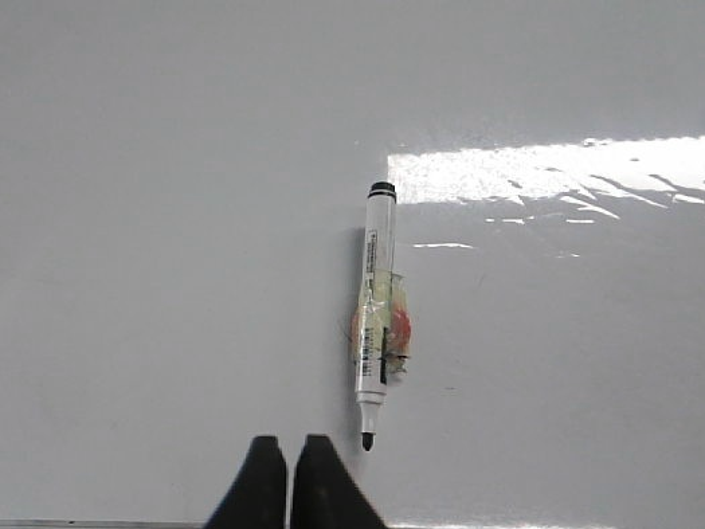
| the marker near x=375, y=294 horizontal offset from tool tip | 1.8in right. |
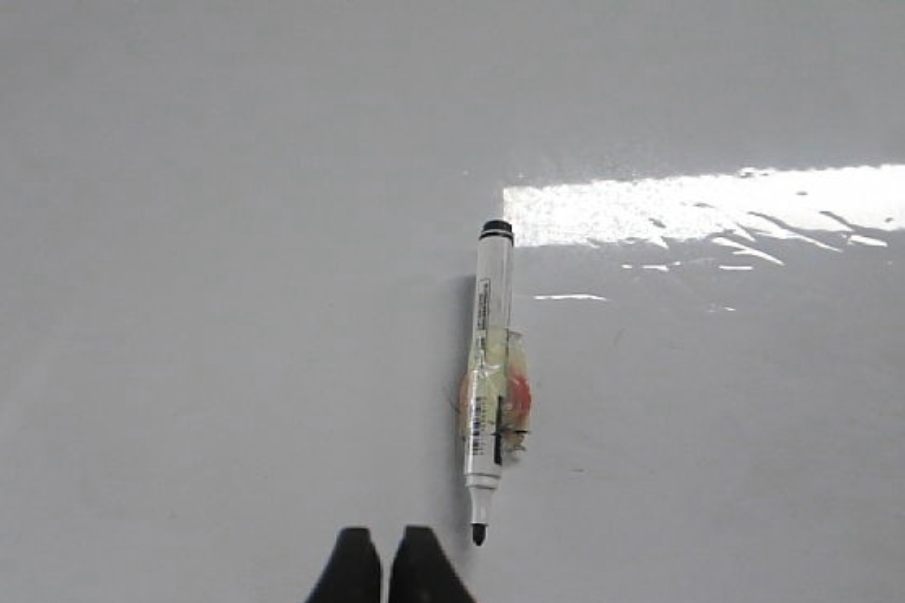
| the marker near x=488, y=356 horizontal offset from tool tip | 1.8in right. |
